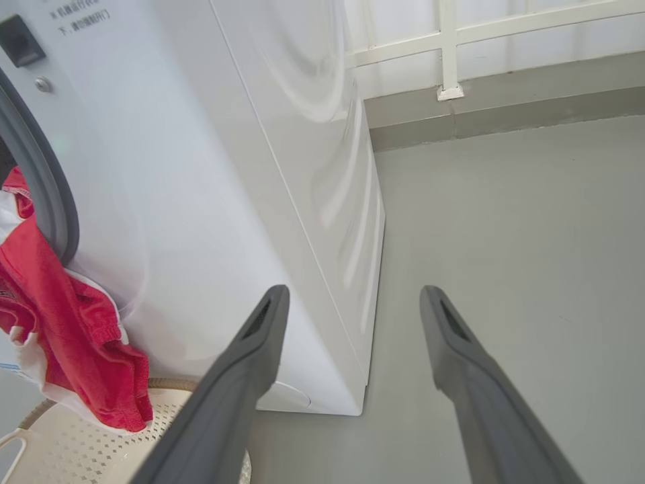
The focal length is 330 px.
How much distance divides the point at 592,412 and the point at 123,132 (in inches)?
21.90

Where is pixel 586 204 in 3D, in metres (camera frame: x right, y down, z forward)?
(0.543, -0.080, 0.646)

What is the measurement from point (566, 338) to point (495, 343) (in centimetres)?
10.0

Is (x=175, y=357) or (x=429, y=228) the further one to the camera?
(x=429, y=228)

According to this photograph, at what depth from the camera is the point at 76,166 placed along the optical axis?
24.8 centimetres

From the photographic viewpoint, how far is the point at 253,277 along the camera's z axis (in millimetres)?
263

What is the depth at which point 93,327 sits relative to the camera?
325 mm

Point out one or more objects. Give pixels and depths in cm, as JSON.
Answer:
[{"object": "basket", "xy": [69, 444], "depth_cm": 46.4}, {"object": "white rail", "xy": [451, 47], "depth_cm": 97.4}]

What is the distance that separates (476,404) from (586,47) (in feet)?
4.67

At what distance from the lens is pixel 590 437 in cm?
35.0

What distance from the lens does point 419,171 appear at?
3.037ft

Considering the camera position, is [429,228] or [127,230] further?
[429,228]

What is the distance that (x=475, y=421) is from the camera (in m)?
0.06

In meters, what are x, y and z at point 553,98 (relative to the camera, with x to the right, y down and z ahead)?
(0.623, -0.388, 0.869)

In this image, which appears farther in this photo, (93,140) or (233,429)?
(93,140)

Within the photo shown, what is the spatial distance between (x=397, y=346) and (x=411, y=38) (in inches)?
36.99

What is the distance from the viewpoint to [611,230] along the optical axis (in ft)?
1.88

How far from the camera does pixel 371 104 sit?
3.980 feet
